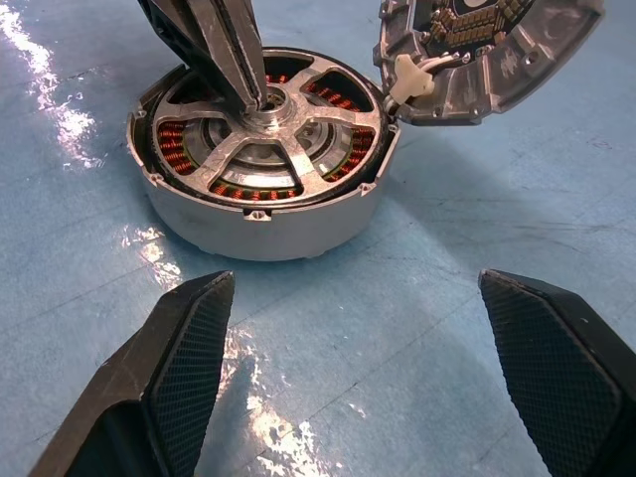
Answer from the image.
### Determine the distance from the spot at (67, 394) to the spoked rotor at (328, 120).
12.4 centimetres

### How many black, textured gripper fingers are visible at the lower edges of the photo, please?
Two

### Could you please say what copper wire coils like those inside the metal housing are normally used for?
Creating a magnetic field

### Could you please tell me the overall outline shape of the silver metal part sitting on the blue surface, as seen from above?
Round

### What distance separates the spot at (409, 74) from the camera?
14.4 centimetres

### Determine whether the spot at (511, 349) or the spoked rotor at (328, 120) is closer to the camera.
The spot at (511, 349)

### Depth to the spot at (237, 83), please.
12.5 centimetres

